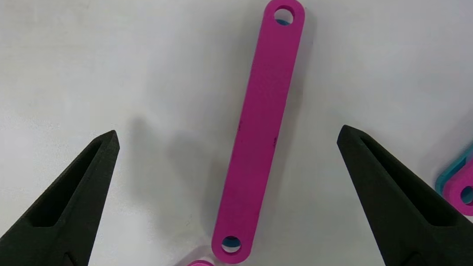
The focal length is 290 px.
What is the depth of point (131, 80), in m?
0.152
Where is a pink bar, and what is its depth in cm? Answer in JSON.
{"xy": [279, 37], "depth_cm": 13.6}
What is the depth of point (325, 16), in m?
0.147
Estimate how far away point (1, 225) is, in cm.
15.3
